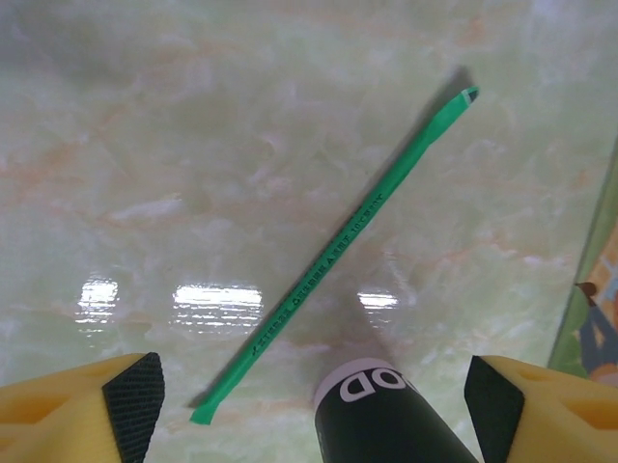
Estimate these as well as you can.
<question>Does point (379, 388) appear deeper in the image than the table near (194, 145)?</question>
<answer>Yes</answer>
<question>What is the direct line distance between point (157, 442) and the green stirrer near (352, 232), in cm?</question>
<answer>16.8 centimetres</answer>
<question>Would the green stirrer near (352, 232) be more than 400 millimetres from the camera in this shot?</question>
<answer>No</answer>
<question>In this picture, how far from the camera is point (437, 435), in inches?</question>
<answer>7.1 inches</answer>
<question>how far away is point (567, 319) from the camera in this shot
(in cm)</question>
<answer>27.6 centimetres</answer>
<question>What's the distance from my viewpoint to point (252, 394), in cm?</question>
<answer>22.7 centimetres</answer>
